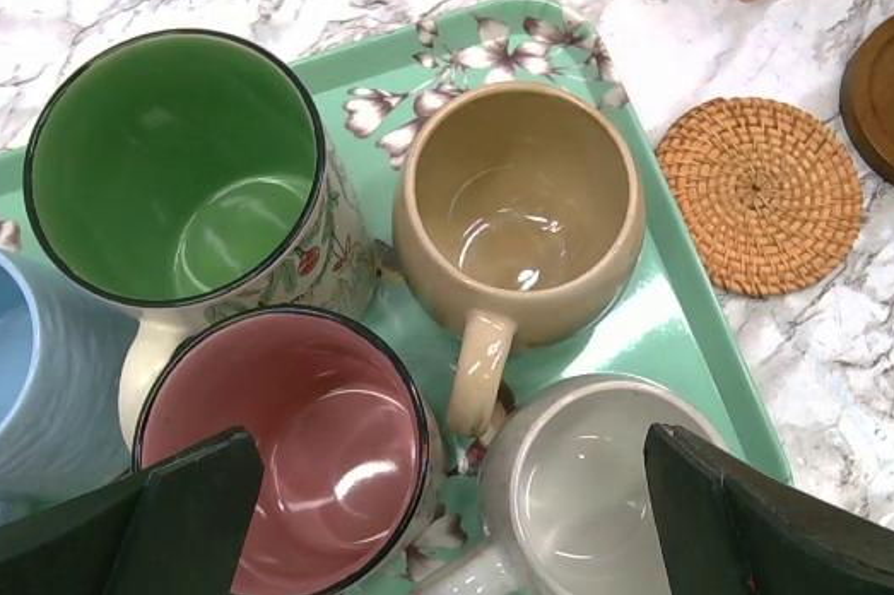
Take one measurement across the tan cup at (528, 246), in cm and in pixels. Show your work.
Physical size ≈ 9.2 cm
Edges: (407, 283), (643, 213)
Apparent size = sqrt((643 - 407)^2 + (283 - 213)^2) = 246 px
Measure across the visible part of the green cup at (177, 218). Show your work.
Physical size ≈ 9.4 cm
Edges: (62, 271), (331, 149)
Apparent size = sqrt((331 - 62)^2 + (271 - 149)^2) = 295 px
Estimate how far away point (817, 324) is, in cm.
32.5
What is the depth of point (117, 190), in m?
0.257
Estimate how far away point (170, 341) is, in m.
0.225
